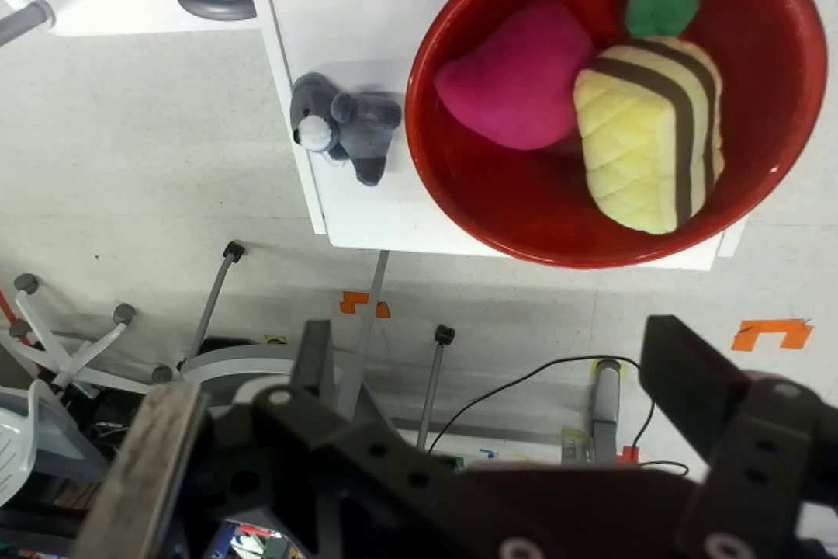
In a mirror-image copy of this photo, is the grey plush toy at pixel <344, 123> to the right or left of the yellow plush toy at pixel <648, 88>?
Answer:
right
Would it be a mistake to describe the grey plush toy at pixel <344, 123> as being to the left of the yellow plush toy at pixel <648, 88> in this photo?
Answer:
no
